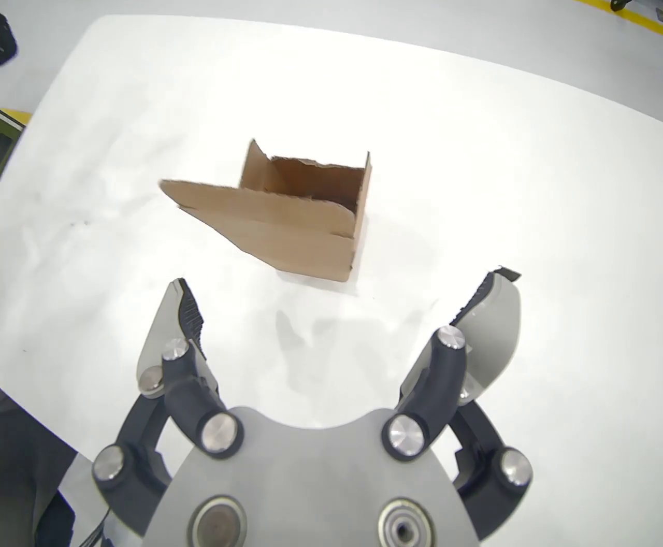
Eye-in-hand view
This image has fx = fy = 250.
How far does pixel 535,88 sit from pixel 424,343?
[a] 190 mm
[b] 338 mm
b
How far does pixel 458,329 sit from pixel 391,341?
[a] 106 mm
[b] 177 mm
b
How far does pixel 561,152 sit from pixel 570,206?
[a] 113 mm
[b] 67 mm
b
